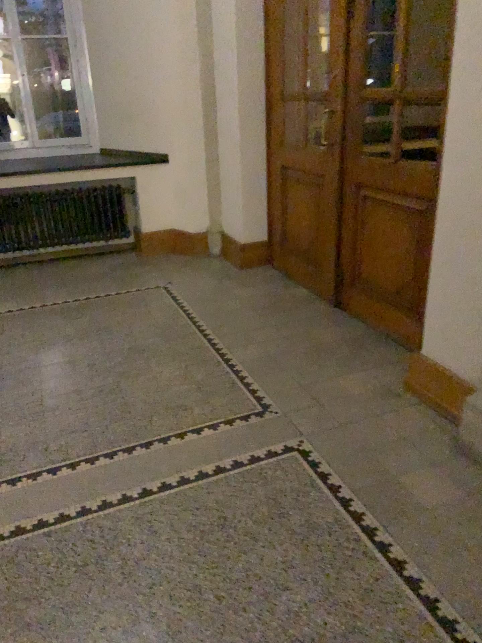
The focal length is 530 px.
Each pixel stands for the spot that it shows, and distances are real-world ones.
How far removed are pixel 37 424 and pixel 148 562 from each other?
110 cm

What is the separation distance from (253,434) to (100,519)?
78 centimetres

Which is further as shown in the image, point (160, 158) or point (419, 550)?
point (160, 158)

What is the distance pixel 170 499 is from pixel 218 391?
83 cm

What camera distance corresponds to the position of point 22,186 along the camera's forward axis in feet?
15.9

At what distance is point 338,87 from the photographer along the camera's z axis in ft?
11.0

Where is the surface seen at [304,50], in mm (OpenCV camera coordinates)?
(511, -2114, 4281)

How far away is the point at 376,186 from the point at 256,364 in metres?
1.29

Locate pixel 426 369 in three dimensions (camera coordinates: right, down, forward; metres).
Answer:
(0.90, 0.26, 2.59)

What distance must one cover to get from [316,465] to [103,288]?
9.04 feet

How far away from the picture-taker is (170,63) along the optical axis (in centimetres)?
466

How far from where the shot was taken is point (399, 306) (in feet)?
10.5

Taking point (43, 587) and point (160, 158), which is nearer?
point (43, 587)

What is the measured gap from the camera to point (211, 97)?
4680 mm

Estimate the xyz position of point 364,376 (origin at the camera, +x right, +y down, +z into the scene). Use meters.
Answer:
(0.68, 0.34, 2.92)

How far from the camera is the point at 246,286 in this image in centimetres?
436

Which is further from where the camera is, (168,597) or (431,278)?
(431,278)

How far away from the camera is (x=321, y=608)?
1635 mm

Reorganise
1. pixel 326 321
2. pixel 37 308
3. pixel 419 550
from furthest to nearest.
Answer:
pixel 37 308, pixel 326 321, pixel 419 550

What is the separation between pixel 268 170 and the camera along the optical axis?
450 centimetres

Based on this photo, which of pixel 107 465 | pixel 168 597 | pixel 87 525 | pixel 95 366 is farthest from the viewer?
pixel 95 366

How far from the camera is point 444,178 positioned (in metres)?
2.28

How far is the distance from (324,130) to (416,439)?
7.28ft
